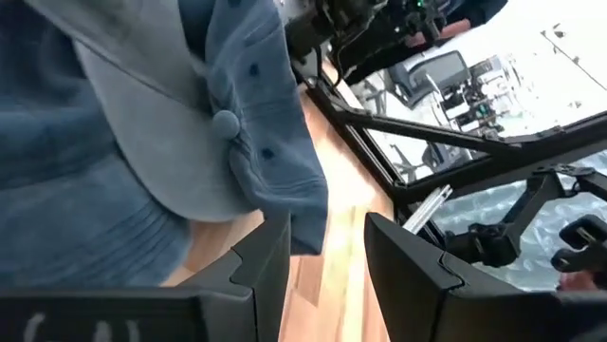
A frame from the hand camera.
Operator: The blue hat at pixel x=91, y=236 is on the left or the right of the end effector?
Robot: Left
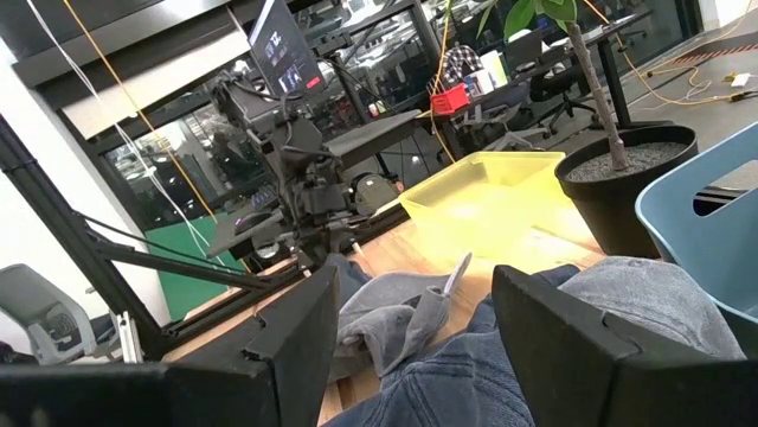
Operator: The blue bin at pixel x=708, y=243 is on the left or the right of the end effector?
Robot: Right
